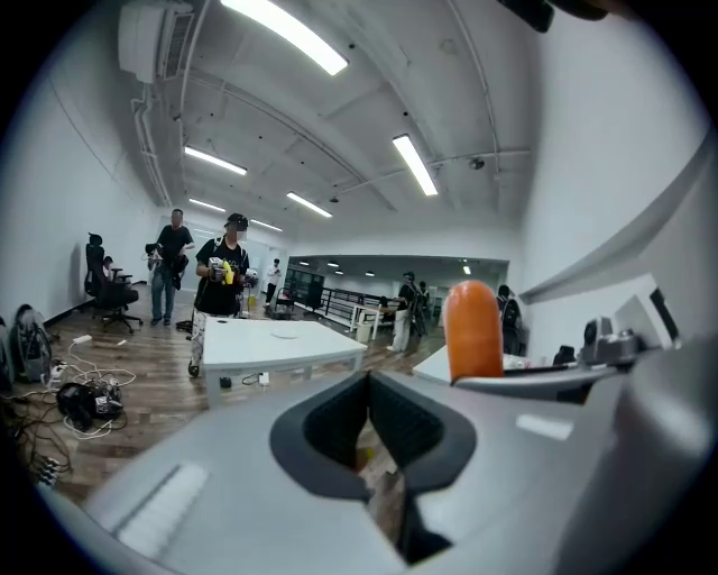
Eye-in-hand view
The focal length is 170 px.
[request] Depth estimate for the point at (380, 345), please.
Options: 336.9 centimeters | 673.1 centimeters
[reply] 336.9 centimeters
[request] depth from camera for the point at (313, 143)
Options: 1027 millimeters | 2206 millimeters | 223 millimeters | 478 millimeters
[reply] 2206 millimeters
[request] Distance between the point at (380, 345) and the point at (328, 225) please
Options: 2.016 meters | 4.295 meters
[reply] 4.295 meters
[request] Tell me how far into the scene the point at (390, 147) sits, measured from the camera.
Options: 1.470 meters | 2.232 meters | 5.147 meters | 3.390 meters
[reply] 2.232 meters
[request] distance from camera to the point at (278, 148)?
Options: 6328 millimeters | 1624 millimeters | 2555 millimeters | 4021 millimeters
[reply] 2555 millimeters
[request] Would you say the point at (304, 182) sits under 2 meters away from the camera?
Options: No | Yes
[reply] No
